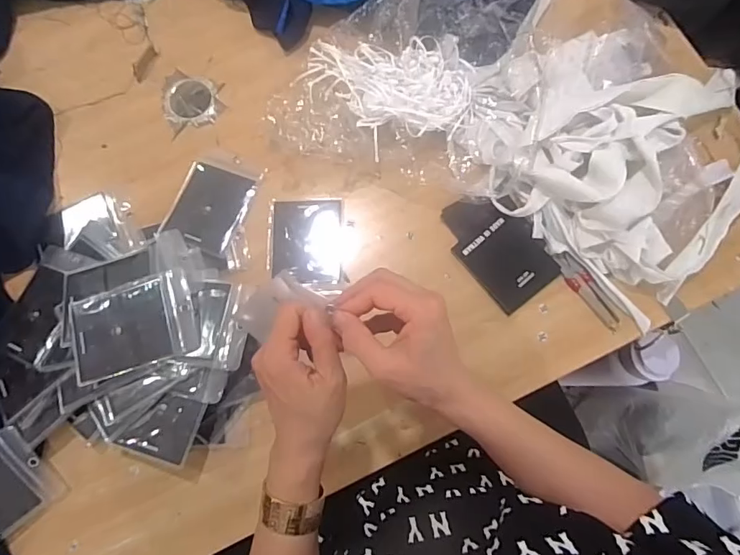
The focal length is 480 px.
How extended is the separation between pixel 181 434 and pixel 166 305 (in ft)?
0.42

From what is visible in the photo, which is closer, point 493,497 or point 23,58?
point 493,497

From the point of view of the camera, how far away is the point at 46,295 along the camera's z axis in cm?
54.1

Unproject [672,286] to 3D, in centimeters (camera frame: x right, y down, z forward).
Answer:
(33.3, 1.0, 53.1)

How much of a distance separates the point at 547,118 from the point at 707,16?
27.0cm

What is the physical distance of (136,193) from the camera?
1.926 feet

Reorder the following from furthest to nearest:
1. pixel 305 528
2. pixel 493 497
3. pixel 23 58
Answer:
pixel 23 58 → pixel 493 497 → pixel 305 528

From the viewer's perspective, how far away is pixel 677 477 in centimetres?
92.2

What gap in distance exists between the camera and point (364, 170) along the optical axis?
1.901 ft

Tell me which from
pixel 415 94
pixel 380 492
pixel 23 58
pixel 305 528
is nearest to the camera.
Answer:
pixel 305 528

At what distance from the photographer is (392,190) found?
0.57 metres

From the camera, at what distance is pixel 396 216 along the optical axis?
0.57m

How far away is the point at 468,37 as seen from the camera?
0.55m

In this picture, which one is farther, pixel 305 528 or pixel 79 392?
pixel 79 392

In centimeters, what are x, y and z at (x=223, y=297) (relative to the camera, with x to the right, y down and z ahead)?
(-14.9, 2.0, 49.0)

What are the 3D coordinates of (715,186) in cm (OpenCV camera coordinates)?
(39.7, -10.5, 55.3)

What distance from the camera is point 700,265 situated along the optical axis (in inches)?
20.85

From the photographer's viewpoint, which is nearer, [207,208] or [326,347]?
[326,347]

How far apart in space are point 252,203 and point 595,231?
0.40 m

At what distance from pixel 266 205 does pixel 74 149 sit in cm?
25.3

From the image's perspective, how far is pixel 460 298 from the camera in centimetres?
54.9

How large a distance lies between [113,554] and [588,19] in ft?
2.69

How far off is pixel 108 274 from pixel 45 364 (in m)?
0.11
